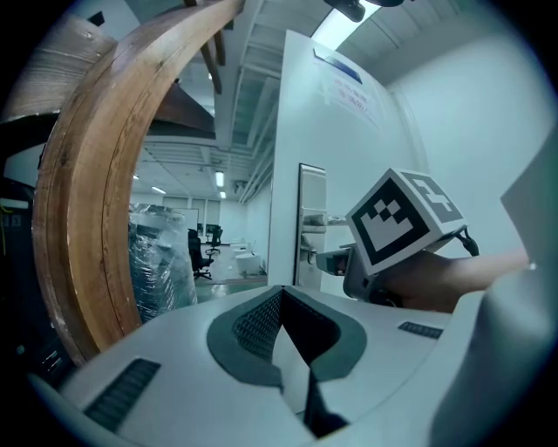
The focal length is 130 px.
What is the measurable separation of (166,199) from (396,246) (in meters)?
4.87

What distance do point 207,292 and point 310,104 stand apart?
2.49 meters

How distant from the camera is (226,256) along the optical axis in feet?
12.24

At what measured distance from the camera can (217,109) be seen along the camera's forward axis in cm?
116.2

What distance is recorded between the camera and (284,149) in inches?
10.39

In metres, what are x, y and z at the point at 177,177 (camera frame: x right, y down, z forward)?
(-2.988, -1.287, 3.144)

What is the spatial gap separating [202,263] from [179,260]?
7.082 ft

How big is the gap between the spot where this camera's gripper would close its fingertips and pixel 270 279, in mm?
161

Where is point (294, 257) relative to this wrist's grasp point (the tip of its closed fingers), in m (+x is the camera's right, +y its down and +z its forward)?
(0.021, 0.022, 0.160)

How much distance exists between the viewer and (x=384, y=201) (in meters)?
0.09

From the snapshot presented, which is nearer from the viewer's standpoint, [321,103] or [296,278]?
[296,278]

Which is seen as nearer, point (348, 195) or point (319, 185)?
point (319, 185)

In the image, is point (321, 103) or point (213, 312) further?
point (321, 103)

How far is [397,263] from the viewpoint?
7.4 centimetres

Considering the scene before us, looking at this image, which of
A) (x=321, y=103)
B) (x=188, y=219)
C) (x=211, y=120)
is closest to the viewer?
(x=321, y=103)

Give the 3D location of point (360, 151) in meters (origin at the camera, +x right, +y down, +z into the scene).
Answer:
(0.251, -0.222, 0.349)

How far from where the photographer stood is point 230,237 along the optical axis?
3659 millimetres

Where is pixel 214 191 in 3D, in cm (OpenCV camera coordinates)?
(-182.6, -84.6, 339.6)

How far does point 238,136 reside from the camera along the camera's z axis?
6.485 ft

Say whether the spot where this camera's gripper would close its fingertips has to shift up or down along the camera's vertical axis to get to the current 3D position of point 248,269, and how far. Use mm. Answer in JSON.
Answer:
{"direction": "down", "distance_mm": 1081}

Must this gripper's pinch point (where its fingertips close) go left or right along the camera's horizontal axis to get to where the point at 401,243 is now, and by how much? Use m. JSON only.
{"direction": "right", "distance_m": 0.077}

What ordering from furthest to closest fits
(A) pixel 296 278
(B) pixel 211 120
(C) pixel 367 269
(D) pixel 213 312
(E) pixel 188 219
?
(E) pixel 188 219 > (B) pixel 211 120 > (A) pixel 296 278 > (C) pixel 367 269 > (D) pixel 213 312

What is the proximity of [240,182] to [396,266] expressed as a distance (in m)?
3.62

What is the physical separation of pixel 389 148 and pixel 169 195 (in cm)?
485.6

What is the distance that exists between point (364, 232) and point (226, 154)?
2.80 meters

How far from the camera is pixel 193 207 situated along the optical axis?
3503 millimetres

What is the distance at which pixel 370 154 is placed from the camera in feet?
1.20
